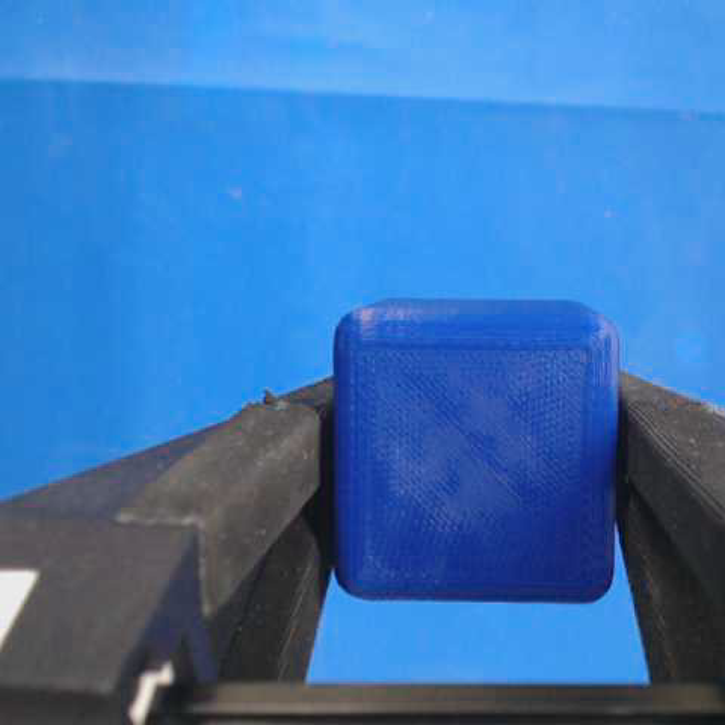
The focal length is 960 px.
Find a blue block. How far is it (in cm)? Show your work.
Location: (476, 449)
Opposite edges: (472, 600), (477, 301)
Size in the image = √((477 − 472)² + (600 − 301)²) = 299 px
Real size ≈ 4.1 cm
Depth = focal length × real size / size in the image = 960 × 4.1 / 299 = 13.2 cm
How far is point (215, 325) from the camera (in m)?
0.361
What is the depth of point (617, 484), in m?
0.143
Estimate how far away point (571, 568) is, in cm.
13.0
